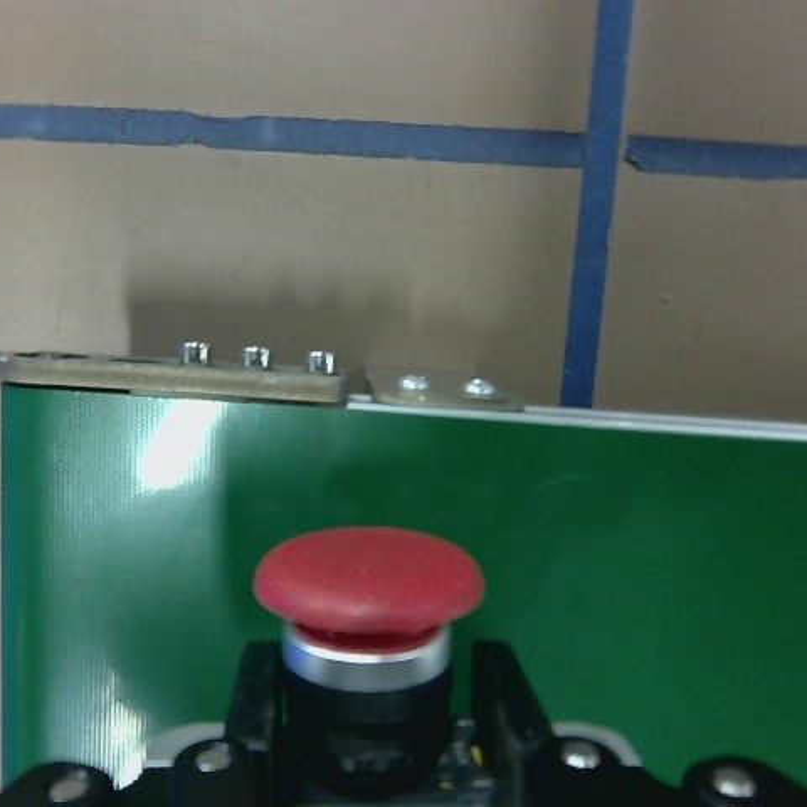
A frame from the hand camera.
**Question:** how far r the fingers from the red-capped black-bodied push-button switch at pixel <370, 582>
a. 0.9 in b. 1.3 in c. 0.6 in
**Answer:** b.

